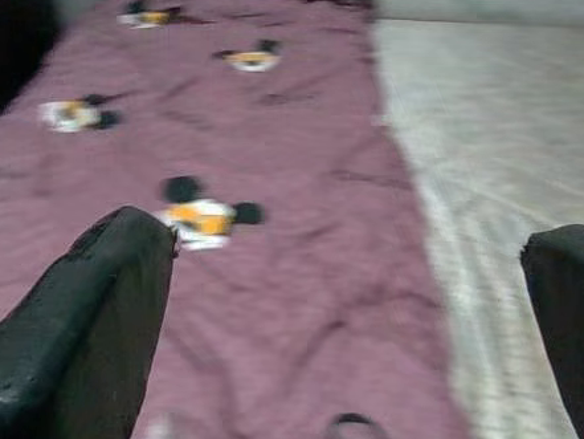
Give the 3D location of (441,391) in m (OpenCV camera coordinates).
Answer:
(0.130, 0.150, 0.469)

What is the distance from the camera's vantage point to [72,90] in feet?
3.027

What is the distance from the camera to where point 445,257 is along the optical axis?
25.48 inches

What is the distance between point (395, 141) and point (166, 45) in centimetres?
51.2

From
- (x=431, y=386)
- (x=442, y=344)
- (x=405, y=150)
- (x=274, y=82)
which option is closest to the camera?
(x=431, y=386)

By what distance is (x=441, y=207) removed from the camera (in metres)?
0.725

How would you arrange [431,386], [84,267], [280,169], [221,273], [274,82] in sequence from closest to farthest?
1. [84,267]
2. [431,386]
3. [221,273]
4. [280,169]
5. [274,82]

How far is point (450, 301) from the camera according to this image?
0.592m

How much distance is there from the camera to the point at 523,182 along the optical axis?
30.43 inches

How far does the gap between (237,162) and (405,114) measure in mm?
329

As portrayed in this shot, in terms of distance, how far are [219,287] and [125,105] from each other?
452 millimetres

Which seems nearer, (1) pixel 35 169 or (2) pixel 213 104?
(1) pixel 35 169

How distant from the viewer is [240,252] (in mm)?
619

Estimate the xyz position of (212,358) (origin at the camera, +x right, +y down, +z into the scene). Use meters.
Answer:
(-0.074, 0.129, 0.504)

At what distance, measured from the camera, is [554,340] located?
9.2cm

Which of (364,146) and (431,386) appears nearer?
(431,386)

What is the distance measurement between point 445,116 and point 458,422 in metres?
0.599

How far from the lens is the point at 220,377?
48.8 centimetres

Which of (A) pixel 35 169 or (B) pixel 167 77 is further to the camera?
(B) pixel 167 77

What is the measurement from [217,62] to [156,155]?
12.00 inches

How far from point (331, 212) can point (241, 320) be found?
19.8 centimetres

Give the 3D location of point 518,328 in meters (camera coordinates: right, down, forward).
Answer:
(0.237, 0.114, 0.564)

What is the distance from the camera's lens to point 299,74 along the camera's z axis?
3.173 feet
